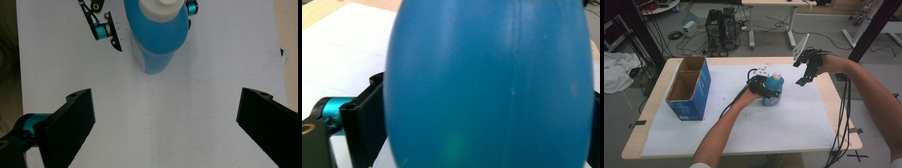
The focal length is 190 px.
The bottle seen at [490, 80] lies at roughly 0.050 m from the camera.
The point at [307, 48] lies at roughly 0.270 m from the camera.
The sheet seen at [318, 59] lies at roughly 0.258 m from the camera.
The point at [350, 166] lies at roughly 0.174 m from the camera.
